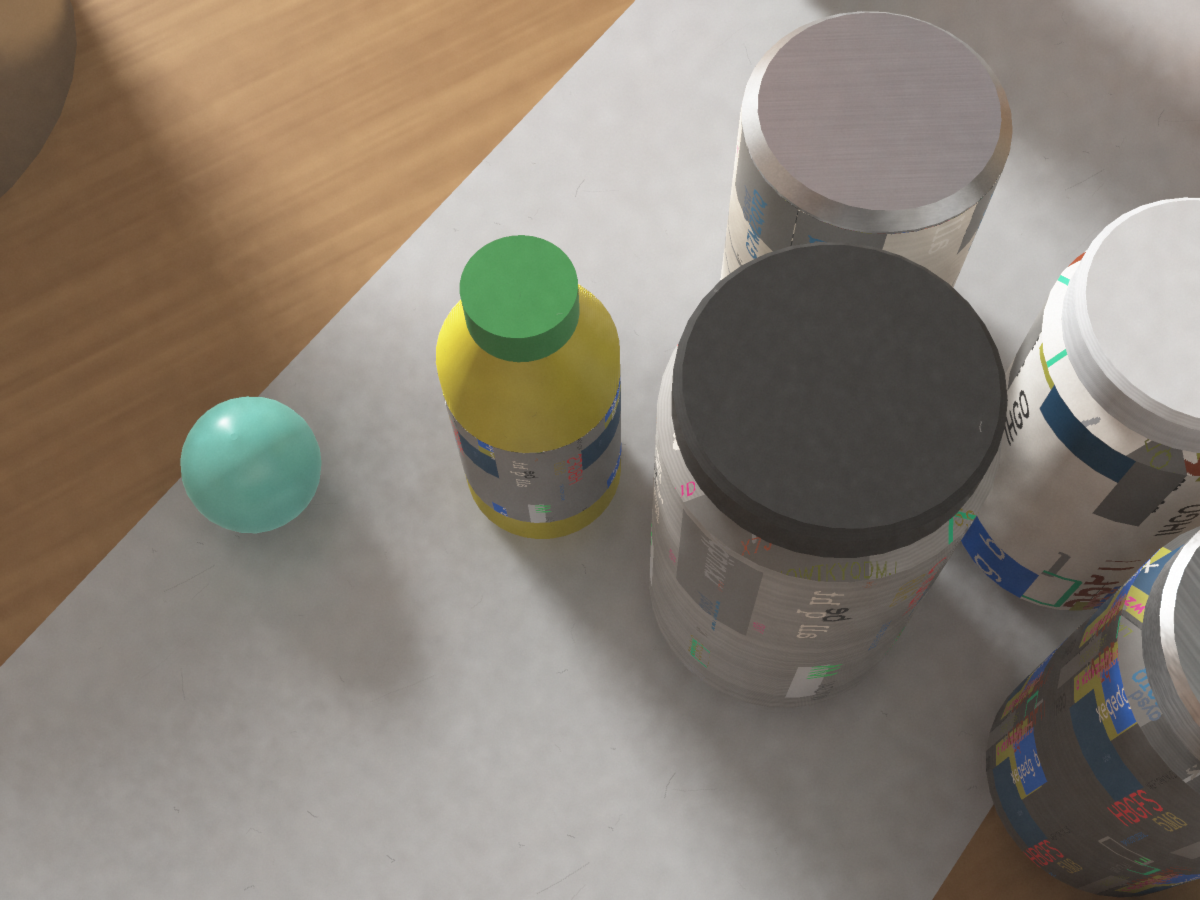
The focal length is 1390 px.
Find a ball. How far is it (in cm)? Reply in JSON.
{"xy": [250, 464], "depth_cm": 41.5}
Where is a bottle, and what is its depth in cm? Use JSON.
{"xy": [532, 389], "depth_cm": 36.4}
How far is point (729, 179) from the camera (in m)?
0.501
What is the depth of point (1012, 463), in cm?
38.0
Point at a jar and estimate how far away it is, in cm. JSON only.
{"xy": [816, 466], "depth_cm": 29.8}
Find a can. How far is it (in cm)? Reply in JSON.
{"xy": [868, 142], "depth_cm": 37.4}
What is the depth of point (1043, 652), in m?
0.429
